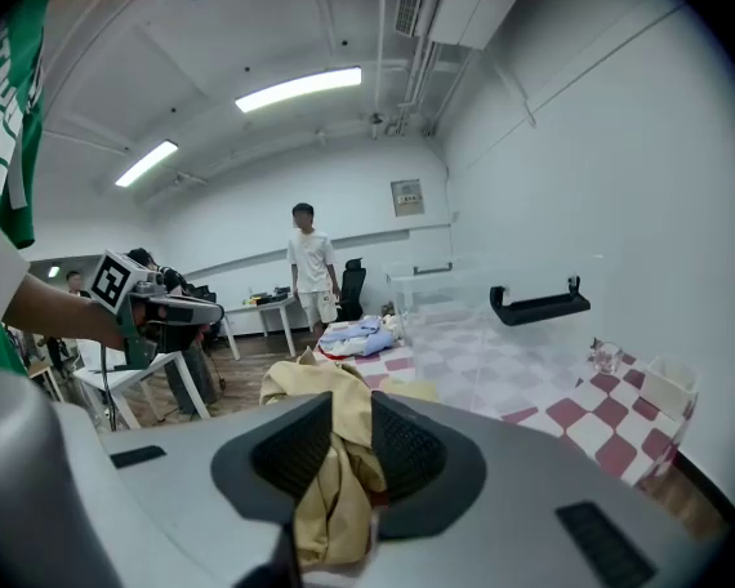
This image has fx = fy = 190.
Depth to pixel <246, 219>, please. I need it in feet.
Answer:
9.2
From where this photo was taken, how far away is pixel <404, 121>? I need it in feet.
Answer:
7.4
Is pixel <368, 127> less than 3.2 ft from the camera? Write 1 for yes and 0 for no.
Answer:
0
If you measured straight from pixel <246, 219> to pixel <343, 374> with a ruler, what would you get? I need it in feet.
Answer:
11.3
